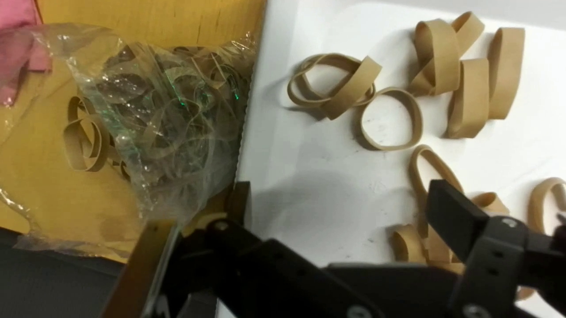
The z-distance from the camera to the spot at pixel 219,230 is 0.11 metres.
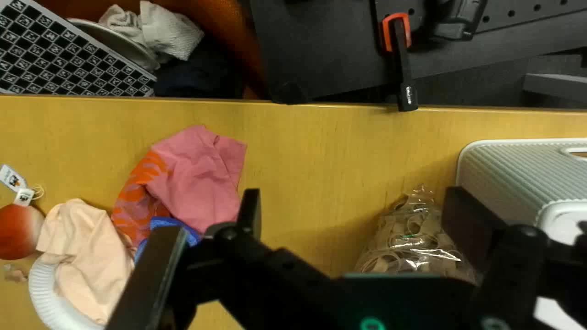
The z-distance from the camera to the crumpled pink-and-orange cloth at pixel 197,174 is 0.45 metres.
